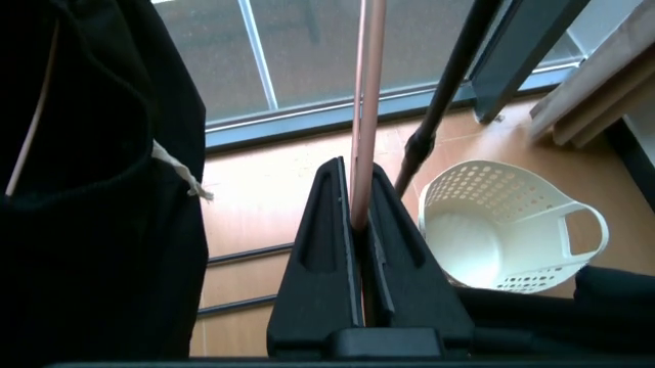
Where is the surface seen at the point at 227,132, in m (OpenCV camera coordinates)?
(-0.385, -0.211, 1.321)

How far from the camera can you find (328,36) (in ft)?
3.405

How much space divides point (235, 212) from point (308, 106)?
0.500 metres

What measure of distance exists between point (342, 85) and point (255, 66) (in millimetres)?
339

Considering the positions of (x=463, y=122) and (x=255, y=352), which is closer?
(x=255, y=352)

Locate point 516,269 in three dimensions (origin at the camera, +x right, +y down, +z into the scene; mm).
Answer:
(576, 253, 991)

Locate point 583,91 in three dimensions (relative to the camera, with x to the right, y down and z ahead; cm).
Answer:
(78.0, -28.3, 98.8)

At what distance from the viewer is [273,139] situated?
1336mm

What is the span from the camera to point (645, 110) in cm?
108.6

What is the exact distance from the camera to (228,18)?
0.929 meters

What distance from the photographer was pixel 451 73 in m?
0.280

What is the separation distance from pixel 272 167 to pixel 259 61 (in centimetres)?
39.9

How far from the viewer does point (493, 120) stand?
4.367ft

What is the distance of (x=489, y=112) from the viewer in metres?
1.251

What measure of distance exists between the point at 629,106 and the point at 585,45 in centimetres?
38.5

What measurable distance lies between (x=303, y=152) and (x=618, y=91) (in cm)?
102.0

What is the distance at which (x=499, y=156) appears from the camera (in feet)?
4.172

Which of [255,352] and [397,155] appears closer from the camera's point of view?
[255,352]

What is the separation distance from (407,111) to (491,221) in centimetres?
51.5

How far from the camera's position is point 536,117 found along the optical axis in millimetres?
1225
